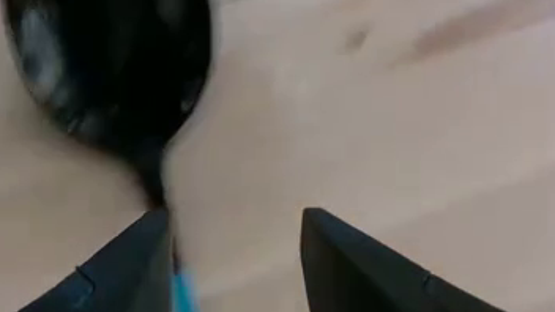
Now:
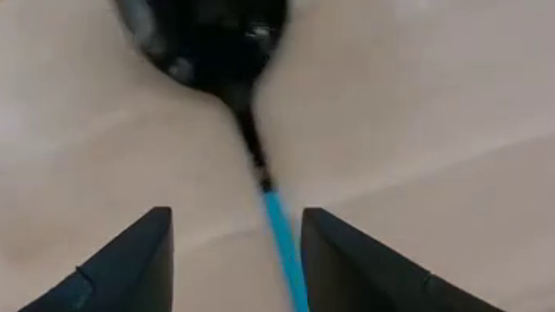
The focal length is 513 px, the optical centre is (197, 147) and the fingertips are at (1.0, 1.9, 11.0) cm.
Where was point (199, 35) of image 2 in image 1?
[117, 79]
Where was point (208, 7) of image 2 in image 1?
[128, 48]
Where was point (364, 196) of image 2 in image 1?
[262, 277]
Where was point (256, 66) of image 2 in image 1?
[175, 123]
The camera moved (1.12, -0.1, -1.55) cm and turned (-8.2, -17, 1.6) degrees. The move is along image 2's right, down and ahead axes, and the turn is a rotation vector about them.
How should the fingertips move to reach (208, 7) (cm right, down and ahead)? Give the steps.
Match in image 1: (128, 48)
Lens distortion: small
With the camera's turn undone = (128, 48) rotated by (8.2, 17, -1.6) degrees = (278, -32)
Shift in x = 278 - 208 = 70 px
Pixels from centre = 278 - 197 = 81 px
Depth = (focal length × move right - pixels from centre × move ahead) / shift = (513 × 1.12 - 81 × (-1.55)) / 70 = (574.56 - (-125.55)) / 70 = 700.11 / 70 = 10.0 cm
Right of the camera = (x - centre x) × depth / focal length = (208 - 197) × 10.0 / 513 = 0.2 cm
Down from the camera = (y - centre y) × depth / focal length = (7 - 147) × 10.0 / 513 = -2.7 cm
Offset = (right, down, depth) - fingertips = (0.2, -2.7, 10.0) - (1.0, 1.9, 11.0) = (-0.8, -4.6, -1.0) cm
Between the fingers? no
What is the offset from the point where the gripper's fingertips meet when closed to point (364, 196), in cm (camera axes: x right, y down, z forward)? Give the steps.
Match in image 1: (262, 277)
Lens distortion: small
With the camera's turn undone = (262, 277) rotated by (8.2, 17, -1.6) degrees = (427, 204)
Shift in x = 427 - 364 = 63 px
Pixels from centre = 427 - 197 = 230 px
Depth = (focal length × move right - pixels from centre × move ahead) / shift = (513 × 1.12 - 230 × (-1.55)) / 63 = (574.56 - (-356.5)) / 63 = 931.06 / 63 = 14.8 cm
Right of the camera = (x - centre x) × depth / focal length = (364 - 197) × 14.8 / 513 = 4.8 cm
Down from the camera = (y - centre y) × depth / focal length = (196 - 147) × 14.8 / 513 = 1.4 cm
Offset = (right, down, depth) - fingertips = (4.8, 1.4, 14.8) - (1.0, 1.9, 11.0) = (3.8, -0.5, 3.8) cm
Between the fingers? no
